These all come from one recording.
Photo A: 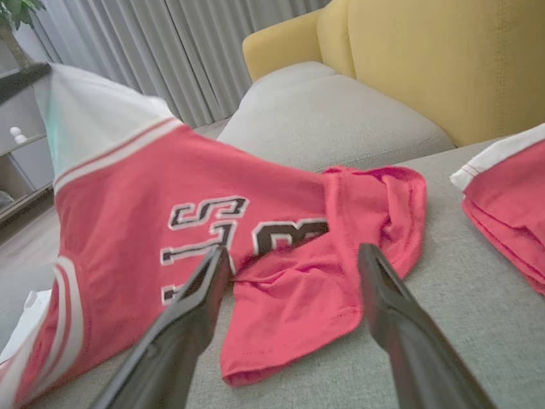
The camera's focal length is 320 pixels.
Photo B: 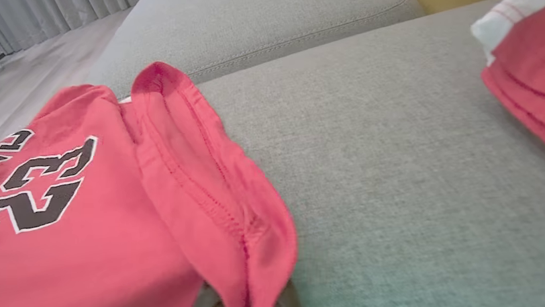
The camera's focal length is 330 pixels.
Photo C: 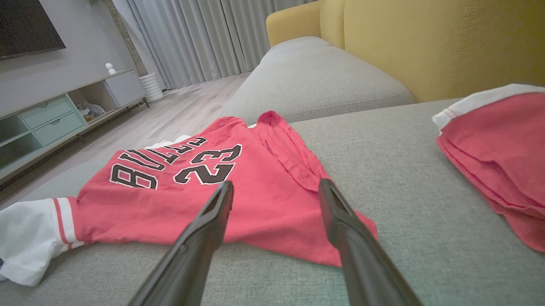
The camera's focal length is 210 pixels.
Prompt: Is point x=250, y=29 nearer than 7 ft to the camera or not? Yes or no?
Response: no

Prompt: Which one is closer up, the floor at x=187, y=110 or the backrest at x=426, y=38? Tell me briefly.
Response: The closer one is the backrest.

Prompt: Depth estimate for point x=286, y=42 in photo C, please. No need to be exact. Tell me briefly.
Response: It's roughly 7 ft from the lens.

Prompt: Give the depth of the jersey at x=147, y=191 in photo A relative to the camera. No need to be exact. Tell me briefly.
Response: Estimated at 1 ft.

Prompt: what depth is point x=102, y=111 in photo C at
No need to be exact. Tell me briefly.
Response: 7 ft or so.

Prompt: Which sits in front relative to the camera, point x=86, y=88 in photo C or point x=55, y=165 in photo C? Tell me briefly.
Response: Closer: point x=55, y=165 in photo C

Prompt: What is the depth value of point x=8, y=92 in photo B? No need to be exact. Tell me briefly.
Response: Close to 7 ft.

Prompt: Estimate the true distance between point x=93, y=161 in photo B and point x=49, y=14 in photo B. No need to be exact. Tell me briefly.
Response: 12 ft

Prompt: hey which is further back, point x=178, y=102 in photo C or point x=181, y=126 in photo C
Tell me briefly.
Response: Point x=178, y=102 in photo C lies farther out.

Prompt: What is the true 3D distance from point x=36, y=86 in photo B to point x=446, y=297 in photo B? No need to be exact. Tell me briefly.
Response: approx 8 ft

